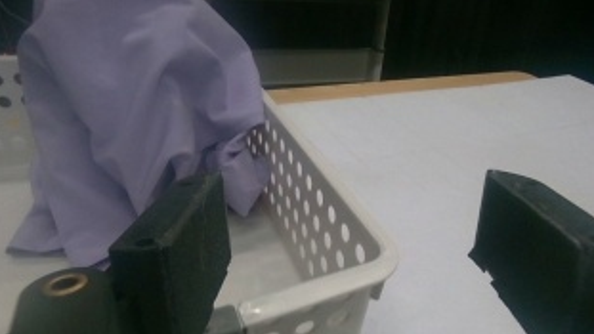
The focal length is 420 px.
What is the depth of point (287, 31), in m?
1.64
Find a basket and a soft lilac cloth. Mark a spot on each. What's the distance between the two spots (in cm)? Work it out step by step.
Basket: at (314, 254), depth ≈ 23.1 cm
Soft lilac cloth: at (140, 73), depth ≈ 23.2 cm
Gap in the image plane ≈ 14.2 cm
Depth gap = 23.2 − 23.1 = 0.1 cm
Distance = √(gap in the image plane² + depth gap²) = √(14.2² + 0.1²) = 14.2 cm
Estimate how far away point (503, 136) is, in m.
0.47
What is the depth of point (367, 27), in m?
1.80
